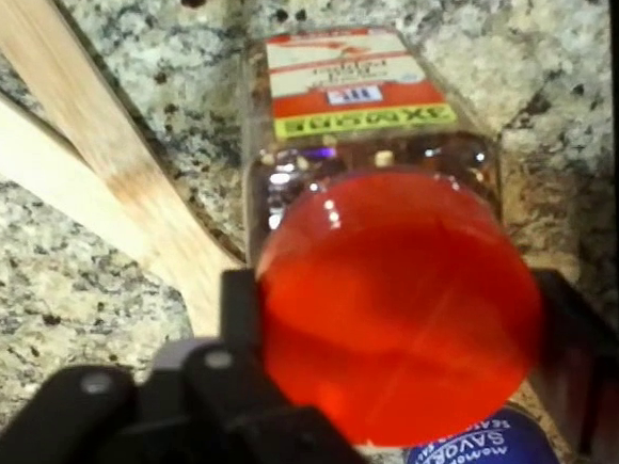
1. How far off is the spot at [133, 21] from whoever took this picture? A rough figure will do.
That's 26cm.
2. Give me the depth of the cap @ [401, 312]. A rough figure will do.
Roughly 15cm from the viewpoint.
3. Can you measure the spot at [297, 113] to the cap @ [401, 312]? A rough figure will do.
About 6cm apart.
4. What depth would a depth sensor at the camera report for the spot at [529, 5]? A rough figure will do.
Around 27cm.
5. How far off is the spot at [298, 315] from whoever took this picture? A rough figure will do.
Roughly 15cm.
